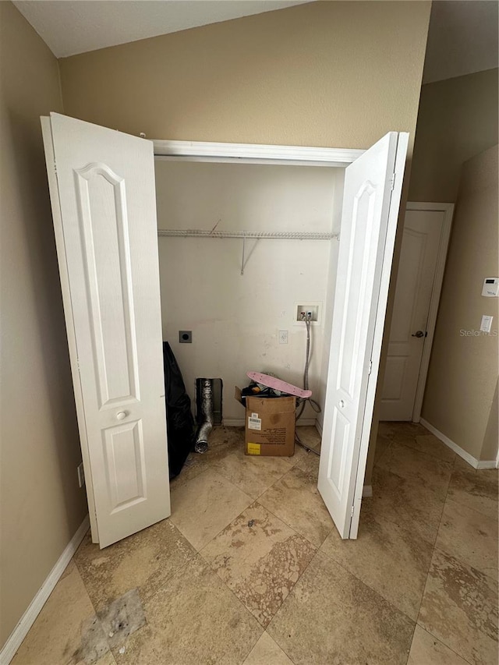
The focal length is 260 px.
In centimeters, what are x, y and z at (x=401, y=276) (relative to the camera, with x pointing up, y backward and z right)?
(55, -253, 148)

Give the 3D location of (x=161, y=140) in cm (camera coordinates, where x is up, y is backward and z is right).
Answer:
(99, -134, -45)

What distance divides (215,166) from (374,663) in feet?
10.0

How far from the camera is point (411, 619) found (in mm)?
1176

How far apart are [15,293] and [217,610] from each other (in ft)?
5.41

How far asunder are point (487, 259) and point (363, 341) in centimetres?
164

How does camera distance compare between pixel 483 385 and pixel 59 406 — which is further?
pixel 483 385

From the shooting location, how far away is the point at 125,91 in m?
1.31

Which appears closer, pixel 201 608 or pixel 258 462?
pixel 201 608

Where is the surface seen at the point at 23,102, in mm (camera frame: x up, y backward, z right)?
(963, -1086, -945)

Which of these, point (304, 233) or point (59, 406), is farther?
point (304, 233)

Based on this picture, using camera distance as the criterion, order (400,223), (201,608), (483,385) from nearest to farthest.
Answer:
(201,608) → (400,223) → (483,385)

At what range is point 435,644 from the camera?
1098 mm

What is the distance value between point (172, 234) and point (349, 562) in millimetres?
2575

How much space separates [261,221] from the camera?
230 centimetres

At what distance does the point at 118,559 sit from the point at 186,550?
363 millimetres

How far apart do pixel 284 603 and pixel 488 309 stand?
239 centimetres

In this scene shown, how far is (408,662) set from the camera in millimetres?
1042

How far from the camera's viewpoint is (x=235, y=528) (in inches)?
62.4

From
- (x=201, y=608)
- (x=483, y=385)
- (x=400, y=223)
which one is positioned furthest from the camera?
(x=483, y=385)

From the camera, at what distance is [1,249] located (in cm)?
99

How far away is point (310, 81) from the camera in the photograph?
4.36 feet

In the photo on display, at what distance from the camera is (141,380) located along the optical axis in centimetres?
137
